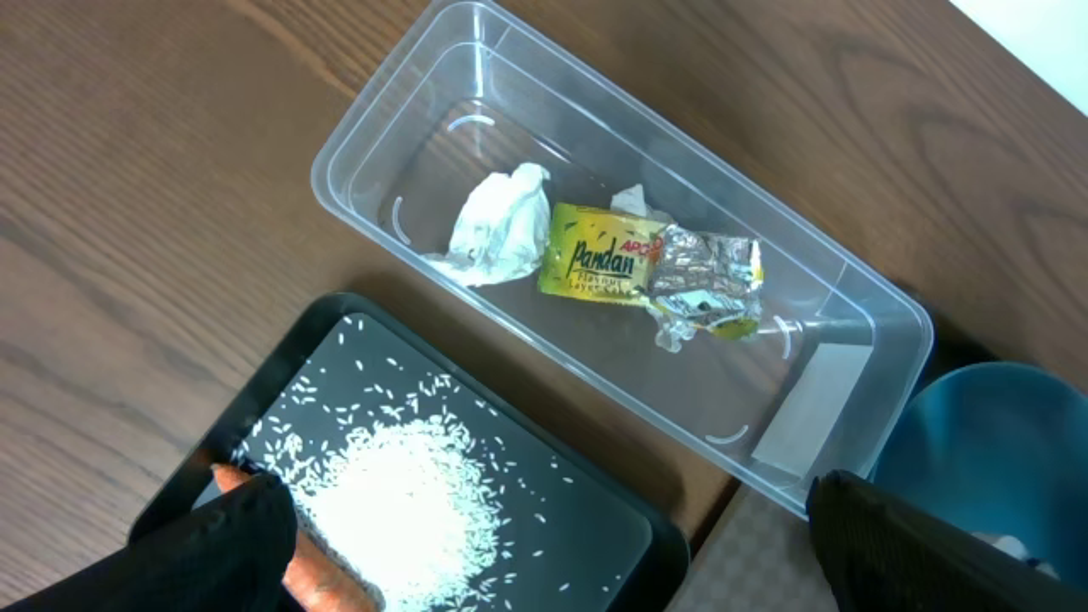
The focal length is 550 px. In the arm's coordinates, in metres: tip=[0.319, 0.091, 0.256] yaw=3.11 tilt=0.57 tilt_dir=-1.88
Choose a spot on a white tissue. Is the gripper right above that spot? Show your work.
White tissue: pixel (500, 228)
Going straight down, the gripper lands at: (476, 395)
Gap right in the picture ≈ 0.010 m
Gap up in the picture ≈ 0.099 m
Picture right, in the arm's axes = (cos(yaw), sin(yaw)) = (cos(3.11), sin(3.11)) = (-1.000, 0.032)
Picture up, in the arm's axes = (-sin(yaw), cos(yaw)) = (-0.032, -1.000)
Move = gap right × picture right + gap up × picture up = 0.010 × (-1.000, 0.032) + 0.099 × (-0.032, -1.000) = (-0.013, -0.099) m
Goal = tip + move = (0.319, 0.091) + (-0.013, -0.099) = (0.306, -0.008) m
Length of the move = √((-0.013)² + (-0.099)²) = 0.100 m
Lined up (within 0.02 m)? 0.100 ≥ 0.02, so no
